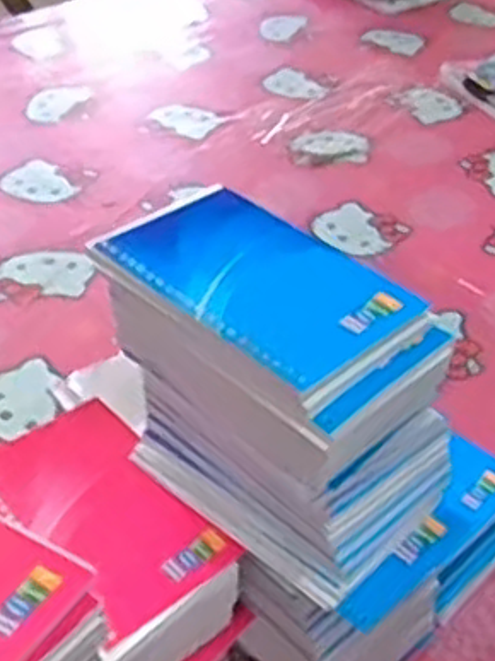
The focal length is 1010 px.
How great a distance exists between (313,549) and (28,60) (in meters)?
0.824

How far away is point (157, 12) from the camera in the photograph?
4.115ft

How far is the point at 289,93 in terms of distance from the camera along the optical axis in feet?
3.583

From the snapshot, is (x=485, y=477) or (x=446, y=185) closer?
(x=485, y=477)

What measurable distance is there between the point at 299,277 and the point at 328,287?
0.048ft

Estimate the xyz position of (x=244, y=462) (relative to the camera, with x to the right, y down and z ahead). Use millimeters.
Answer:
(-1, 58, 459)

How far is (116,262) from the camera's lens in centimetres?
44.2

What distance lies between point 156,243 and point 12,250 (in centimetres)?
44.3

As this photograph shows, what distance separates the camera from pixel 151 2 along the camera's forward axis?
128.1 centimetres

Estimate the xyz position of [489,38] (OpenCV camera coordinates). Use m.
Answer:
(0.303, -0.367, 1.227)

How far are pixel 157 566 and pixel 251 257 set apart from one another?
0.478 ft

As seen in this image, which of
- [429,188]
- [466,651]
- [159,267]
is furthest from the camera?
[429,188]

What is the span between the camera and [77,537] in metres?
0.475

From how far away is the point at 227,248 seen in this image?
449 mm

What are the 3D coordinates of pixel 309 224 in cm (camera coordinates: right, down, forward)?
(5.5, -9.3, 88.1)

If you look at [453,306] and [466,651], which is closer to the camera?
[466,651]

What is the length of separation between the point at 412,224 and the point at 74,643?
22.60 inches

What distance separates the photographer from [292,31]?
1.202 metres

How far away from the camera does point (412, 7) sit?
4.043 ft

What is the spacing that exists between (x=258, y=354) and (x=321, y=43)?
84.0 centimetres

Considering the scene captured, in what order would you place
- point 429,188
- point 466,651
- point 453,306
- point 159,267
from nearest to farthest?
1. point 159,267
2. point 466,651
3. point 453,306
4. point 429,188

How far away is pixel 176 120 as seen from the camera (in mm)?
1027

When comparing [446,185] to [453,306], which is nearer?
[453,306]
